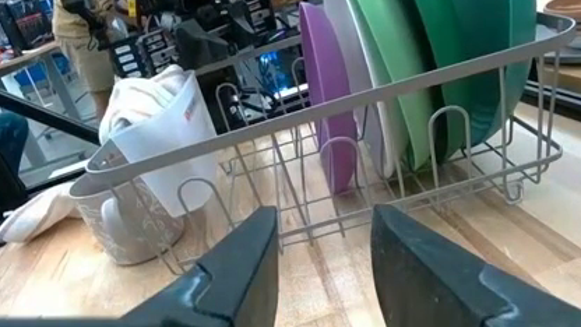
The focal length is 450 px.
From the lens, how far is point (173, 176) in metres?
0.373

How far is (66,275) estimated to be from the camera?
0.486 meters

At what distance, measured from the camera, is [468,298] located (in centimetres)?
6.5

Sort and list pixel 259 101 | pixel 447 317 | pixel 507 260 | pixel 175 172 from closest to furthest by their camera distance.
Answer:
1. pixel 447 317
2. pixel 507 260
3. pixel 175 172
4. pixel 259 101

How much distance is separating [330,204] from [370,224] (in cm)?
5.8

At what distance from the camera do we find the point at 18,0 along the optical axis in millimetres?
4032

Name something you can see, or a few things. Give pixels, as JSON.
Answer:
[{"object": "rack", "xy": [395, 172]}]

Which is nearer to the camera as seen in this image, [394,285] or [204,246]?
[394,285]

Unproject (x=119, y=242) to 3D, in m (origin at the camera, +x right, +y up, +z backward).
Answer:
(-0.168, -0.078, -0.440)

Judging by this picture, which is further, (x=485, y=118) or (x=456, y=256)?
(x=485, y=118)

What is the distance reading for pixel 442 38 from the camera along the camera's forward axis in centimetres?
32.6

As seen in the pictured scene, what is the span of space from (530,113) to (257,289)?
495 millimetres

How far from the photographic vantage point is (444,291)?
0.070m

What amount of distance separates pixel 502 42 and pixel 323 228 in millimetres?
208

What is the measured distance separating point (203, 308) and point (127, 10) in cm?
64.4

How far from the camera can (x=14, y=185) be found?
0.751 meters

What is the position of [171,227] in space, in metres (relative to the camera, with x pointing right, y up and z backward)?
(-0.122, -0.065, -0.458)

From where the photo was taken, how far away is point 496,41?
1.074 feet
